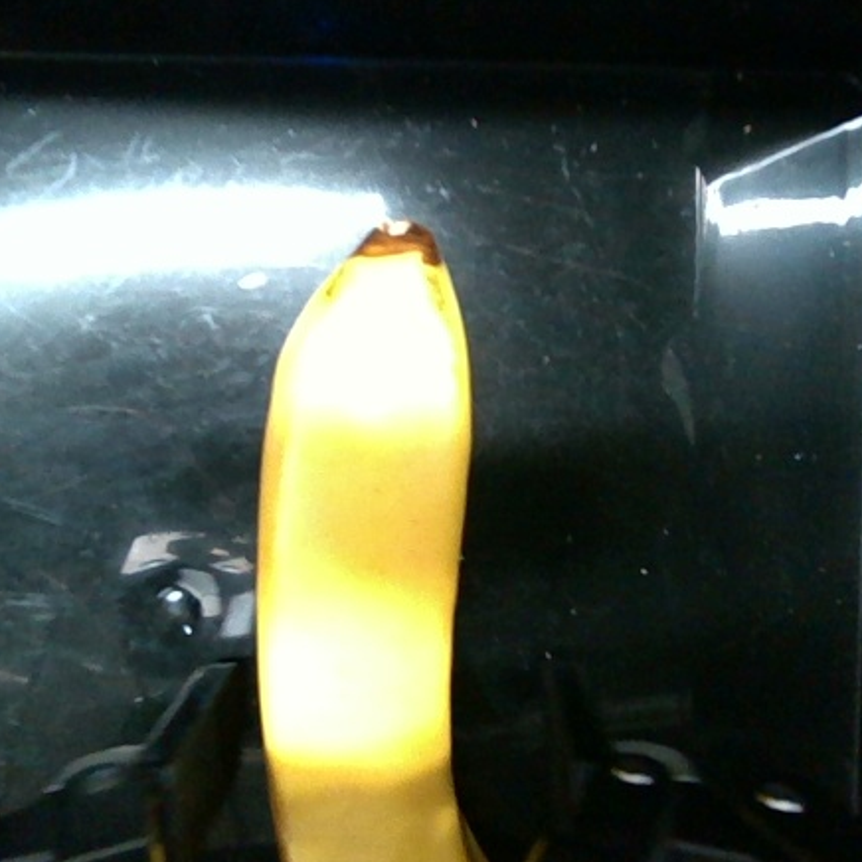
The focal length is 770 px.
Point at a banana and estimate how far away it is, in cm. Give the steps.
Position in the image: (366, 520)
Endpoints: (257, 555), (458, 548)
Span in the image = sqrt((458 - 257)**2 + (555 - 548)**2) = 201 px
Physical span ~ 3.3 cm
Depth = focal length * physical span / span in the image = 770 * 3.3 / 201 = 12.6 cm
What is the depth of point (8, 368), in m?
0.149
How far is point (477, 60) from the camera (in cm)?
15.3
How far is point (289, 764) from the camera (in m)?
0.121
